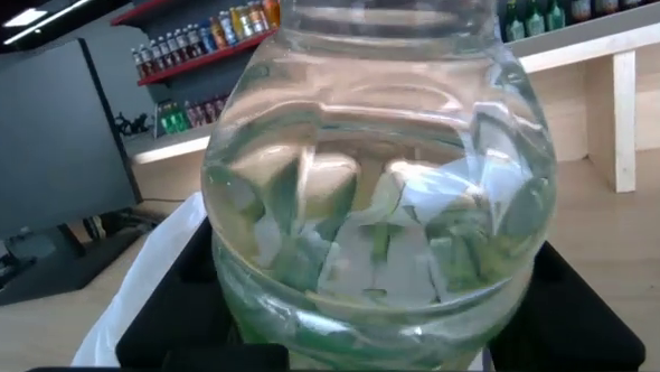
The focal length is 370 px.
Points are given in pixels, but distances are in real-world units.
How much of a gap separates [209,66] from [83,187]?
5.104ft

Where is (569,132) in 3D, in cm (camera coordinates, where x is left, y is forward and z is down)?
(-33.1, 50.3, -7.3)

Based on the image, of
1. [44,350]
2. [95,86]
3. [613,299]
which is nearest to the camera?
[613,299]

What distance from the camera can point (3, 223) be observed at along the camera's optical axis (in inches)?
28.99

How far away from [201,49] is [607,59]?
6.588ft

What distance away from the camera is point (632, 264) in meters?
0.324

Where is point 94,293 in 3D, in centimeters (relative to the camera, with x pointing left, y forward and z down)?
(39.9, 61.8, 18.1)

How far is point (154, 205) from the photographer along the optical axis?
815 mm

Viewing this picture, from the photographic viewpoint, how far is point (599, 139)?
45.3 cm

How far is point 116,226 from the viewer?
84.5cm

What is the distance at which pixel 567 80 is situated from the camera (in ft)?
1.542

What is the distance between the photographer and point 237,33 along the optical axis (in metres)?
1.928

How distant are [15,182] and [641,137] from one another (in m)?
1.030

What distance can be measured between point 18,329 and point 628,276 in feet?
2.670

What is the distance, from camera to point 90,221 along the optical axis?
0.803 metres

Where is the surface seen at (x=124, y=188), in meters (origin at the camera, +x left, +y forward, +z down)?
(0.356, 0.633, 0.005)

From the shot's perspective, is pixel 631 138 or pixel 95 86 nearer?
pixel 631 138

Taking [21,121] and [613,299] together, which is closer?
[613,299]

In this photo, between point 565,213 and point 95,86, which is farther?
point 95,86

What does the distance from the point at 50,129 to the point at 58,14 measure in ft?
12.638

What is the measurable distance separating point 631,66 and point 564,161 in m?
0.169

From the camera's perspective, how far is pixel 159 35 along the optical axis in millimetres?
2076

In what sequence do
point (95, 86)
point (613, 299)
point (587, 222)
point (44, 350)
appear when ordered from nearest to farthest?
1. point (613, 299)
2. point (587, 222)
3. point (44, 350)
4. point (95, 86)
